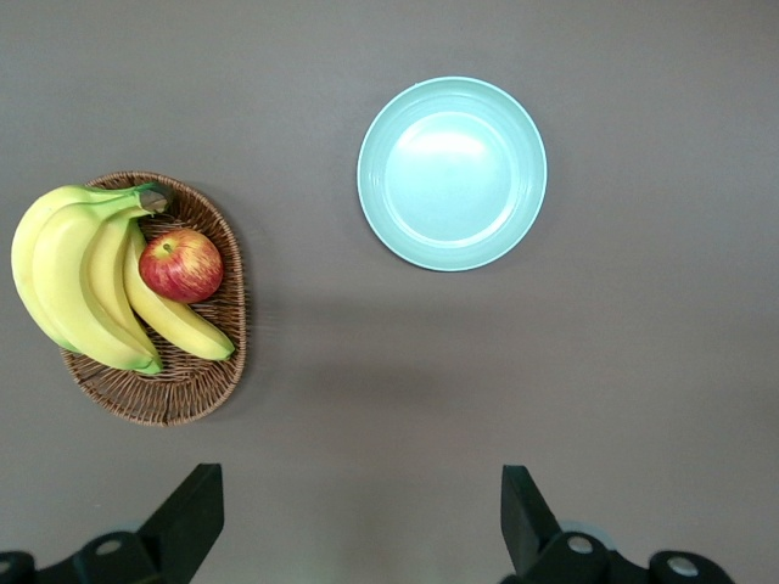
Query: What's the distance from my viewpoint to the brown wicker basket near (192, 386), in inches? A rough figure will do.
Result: Estimated at 21 in.
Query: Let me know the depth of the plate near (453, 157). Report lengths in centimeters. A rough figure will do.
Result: The depth is 50 cm.
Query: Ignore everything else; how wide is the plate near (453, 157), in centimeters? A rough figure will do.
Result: Maybe 20 cm.
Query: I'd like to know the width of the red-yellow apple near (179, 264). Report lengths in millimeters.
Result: I'd say 77 mm.
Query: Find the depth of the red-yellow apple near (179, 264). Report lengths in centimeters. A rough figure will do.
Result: 46 cm.
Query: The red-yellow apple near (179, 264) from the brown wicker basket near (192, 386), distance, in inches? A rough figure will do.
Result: I'd say 6 in.
